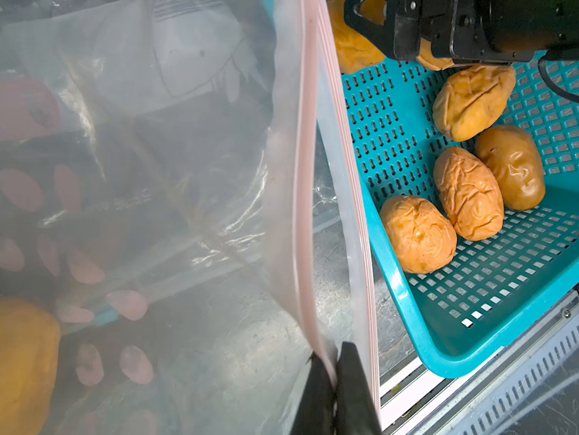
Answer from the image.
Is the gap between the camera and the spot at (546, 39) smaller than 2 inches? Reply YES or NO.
NO.
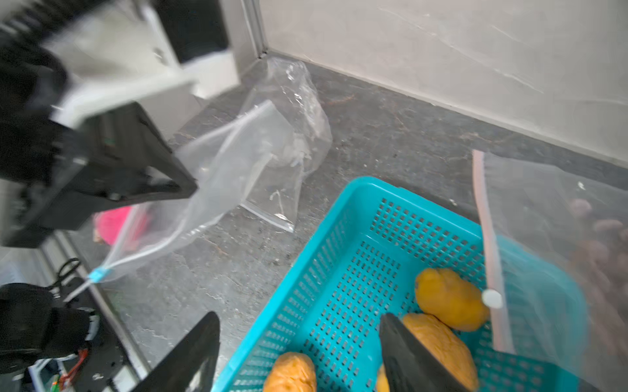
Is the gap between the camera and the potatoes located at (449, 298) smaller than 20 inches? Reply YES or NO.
YES.
